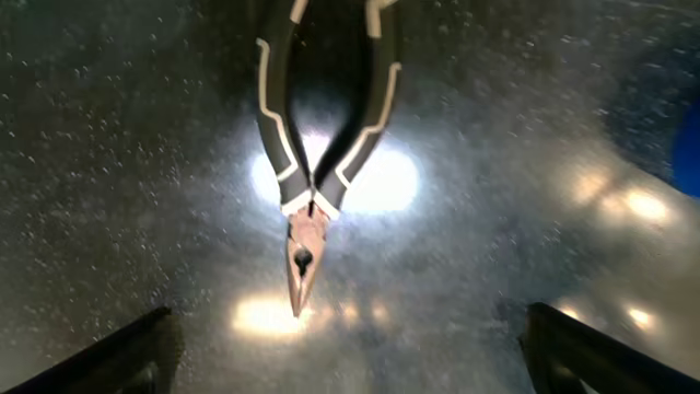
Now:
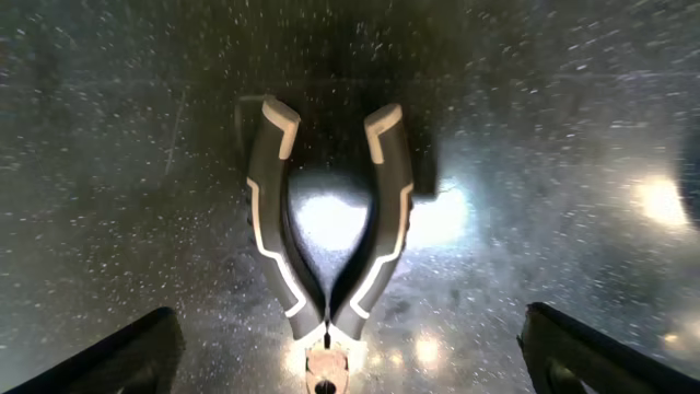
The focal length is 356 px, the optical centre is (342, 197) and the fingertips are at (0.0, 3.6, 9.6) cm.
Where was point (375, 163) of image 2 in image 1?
[372, 38]
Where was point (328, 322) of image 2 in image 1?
[314, 189]
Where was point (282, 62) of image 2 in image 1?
out of view
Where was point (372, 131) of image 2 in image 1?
[373, 4]
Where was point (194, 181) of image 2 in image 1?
[203, 43]
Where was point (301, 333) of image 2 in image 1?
[288, 197]
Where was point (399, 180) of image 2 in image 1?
[390, 56]
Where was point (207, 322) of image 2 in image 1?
[198, 190]
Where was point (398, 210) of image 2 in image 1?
[386, 85]
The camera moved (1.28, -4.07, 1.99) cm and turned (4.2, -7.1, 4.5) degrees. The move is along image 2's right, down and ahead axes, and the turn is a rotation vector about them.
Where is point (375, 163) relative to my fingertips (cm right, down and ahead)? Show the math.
Same point in image 1: (372, 38)
Lens distortion: small
Without the rotation = (372, 38) rotated by (-4.2, 7.1, -4.5) degrees = (404, 63)
Parallax in y = 63 - 163 = -100 px
Pixels from centre = 63 - 197 = -134 px
Depth = (focal length × move down - pixels from centre × move ahead) / parallax = (356 × (-4.07) - (-134) × 1.99) / (-100) = (-1448.92 - (-266.66)) / (-100) = -1182.26 / (-100) = 11.8 cm
Right of the camera = (x - centre x) × depth / focal length = (375 - 342) × 11.8 / 356 = 1.1 cm
Down from the camera = (y - centre y) × depth / focal length = (163 - 197) × 11.8 / 356 = -1.1 cm
From the fingertips = (right, down, depth) - fingertips = (1.1, -1.1, 11.8) - (0.0, 3.6, 9.6) = (1.1, -4.7, 2.2) cm
Would the fingertips close on that exact spot? no
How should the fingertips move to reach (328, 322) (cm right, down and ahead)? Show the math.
Same point in image 1: (314, 189)
Lens distortion: small
Without the rotation = (314, 189) rotated by (-4.2, 7.1, -4.5) degrees = (359, 216)
Parallax in y = 216 - 322 = -106 px
Pixels from centre = 216 - 197 = 19 px
Depth = (focal length × move down - pixels from centre × move ahead) / parallax = (356 × (-4.07) - 19 × 1.99) / (-106) = (-1448.92 - 37.81) / (-106) = -1486.73 / (-106) = 14.0 cm
Right of the camera = (x - centre x) × depth / focal length = (328 - 342) × 14.0 / 356 = -0.6 cm
Down from the camera = (y - centre y) × depth / focal length = (322 - 197) × 14.0 / 356 = 4.9 cm
From the fingertips = (right, down, depth) - fingertips = (-0.6, 4.9, 14.0) - (0.0, 3.6, 9.6) = (-0.6, 1.3, 4.4) cm
Would the fingertips close on that exact spot? no
